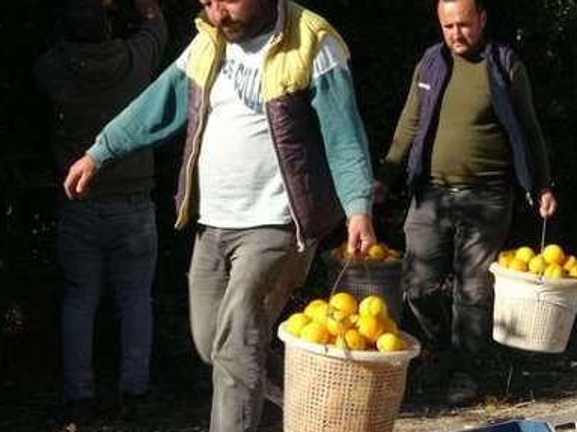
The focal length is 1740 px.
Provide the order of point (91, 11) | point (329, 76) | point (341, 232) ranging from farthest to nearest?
point (341, 232) → point (91, 11) → point (329, 76)

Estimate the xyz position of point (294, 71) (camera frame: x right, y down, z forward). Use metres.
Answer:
(0.02, -0.49, 5.91)

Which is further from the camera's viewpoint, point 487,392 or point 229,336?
point 487,392

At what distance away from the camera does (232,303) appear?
604 centimetres

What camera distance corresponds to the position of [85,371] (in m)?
7.77

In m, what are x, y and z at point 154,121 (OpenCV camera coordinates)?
(-0.48, -0.34, 6.27)

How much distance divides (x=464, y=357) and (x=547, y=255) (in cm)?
80

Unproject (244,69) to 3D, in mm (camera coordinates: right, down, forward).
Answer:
(-150, -503, 6000)

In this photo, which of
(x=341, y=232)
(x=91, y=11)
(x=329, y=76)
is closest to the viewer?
(x=329, y=76)

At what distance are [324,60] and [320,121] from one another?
0.21 meters

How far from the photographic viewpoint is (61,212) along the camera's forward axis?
7.96 meters

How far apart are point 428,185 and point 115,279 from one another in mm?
1592

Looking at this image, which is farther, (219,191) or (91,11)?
(91,11)

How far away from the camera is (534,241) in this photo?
1059cm

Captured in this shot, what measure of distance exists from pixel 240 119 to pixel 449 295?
4.48 metres

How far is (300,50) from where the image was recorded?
5943mm

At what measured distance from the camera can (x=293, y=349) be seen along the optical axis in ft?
19.9

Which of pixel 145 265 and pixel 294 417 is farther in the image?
pixel 145 265

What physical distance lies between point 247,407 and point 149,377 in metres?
2.49

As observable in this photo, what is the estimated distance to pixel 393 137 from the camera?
8.67 m

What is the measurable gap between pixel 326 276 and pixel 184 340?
2.68ft

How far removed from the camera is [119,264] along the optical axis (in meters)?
7.94

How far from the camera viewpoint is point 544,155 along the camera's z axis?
831 centimetres
